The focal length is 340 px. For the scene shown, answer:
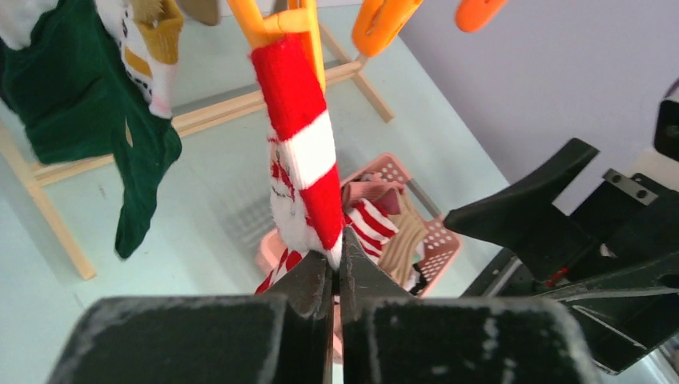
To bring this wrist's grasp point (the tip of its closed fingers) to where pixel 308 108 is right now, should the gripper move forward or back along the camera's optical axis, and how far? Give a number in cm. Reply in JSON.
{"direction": "back", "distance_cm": 6.9}

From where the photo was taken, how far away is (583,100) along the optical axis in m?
0.736

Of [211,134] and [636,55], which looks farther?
[636,55]

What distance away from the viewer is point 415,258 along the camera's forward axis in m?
0.561

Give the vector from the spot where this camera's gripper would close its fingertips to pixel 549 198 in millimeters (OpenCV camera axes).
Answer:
(161, -14, 112)

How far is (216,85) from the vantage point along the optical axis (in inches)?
23.43

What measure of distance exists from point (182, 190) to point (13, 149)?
0.626 ft

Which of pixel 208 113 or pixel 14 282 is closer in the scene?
pixel 14 282

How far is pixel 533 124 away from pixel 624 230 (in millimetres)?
693

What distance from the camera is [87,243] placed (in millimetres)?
415

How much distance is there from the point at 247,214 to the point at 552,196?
1.318 ft

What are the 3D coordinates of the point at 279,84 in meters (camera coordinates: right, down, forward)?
(-0.013, -0.024, 0.074)

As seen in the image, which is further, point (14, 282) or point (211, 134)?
point (211, 134)

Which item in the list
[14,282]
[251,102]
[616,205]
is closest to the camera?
[616,205]

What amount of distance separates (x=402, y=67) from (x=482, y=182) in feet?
1.151

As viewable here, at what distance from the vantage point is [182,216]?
47.8 centimetres

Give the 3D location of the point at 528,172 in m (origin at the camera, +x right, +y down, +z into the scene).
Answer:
(0.481, -0.054, 0.880)

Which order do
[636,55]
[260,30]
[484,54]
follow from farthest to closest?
1. [484,54]
2. [636,55]
3. [260,30]

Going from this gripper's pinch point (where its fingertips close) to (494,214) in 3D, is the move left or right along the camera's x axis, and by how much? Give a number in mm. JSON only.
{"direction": "right", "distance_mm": 116}

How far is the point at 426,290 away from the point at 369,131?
0.354 metres

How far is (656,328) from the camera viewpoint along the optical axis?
0.607 ft

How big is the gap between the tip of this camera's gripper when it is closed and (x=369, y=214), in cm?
36.3

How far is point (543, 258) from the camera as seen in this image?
26.0 centimetres

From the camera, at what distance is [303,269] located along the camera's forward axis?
3.78 inches

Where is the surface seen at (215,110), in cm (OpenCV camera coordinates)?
(-19.4, -13.0, 53.2)

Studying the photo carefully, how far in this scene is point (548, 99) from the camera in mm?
783

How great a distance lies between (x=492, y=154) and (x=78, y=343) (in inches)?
39.60
